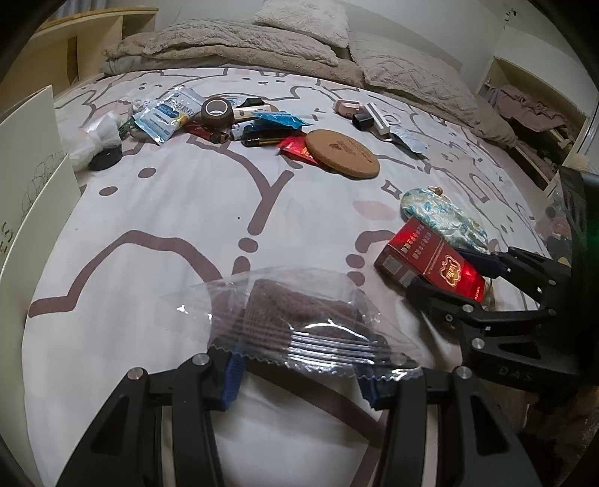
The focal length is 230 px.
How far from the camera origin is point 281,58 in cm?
53.2

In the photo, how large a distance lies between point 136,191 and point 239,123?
0.502ft

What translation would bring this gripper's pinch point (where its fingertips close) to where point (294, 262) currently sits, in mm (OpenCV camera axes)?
(-2, -31, 22)

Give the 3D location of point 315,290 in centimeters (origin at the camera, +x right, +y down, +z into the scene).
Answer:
(0.7, 1.4, 8.9)

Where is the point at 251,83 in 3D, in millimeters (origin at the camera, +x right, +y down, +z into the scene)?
(-107, -400, 415)

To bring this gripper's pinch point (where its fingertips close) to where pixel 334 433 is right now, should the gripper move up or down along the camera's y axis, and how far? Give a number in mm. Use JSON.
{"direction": "down", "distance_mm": 57}

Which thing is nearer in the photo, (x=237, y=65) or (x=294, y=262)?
(x=294, y=262)

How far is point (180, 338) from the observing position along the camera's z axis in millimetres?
106

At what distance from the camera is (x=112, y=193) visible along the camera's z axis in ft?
0.513

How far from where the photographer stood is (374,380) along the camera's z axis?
6.9cm

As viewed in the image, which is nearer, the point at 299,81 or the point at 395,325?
the point at 395,325

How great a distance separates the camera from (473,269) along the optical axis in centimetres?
14.5

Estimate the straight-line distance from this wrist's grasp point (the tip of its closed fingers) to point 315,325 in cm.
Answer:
5.6

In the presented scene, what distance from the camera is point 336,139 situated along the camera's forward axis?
259mm

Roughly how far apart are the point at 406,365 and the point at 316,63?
0.839 metres

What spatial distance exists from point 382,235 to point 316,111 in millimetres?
298

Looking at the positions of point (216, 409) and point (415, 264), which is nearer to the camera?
point (216, 409)

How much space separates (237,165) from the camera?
0.212 metres

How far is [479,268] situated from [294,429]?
0.583 feet

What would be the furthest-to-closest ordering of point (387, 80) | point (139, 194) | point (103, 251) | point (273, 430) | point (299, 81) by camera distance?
point (387, 80) > point (299, 81) > point (139, 194) > point (103, 251) > point (273, 430)

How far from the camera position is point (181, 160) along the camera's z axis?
7.99 inches

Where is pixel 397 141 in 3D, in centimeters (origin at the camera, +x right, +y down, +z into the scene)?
(17.6, -20.2, 34.1)

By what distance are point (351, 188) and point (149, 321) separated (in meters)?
0.206

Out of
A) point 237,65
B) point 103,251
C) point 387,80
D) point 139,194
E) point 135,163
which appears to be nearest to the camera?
point 103,251

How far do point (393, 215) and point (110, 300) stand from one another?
24.0 cm

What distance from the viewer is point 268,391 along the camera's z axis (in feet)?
0.332

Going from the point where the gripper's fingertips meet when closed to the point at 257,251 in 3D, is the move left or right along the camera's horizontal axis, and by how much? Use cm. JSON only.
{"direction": "left", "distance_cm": 2.6}
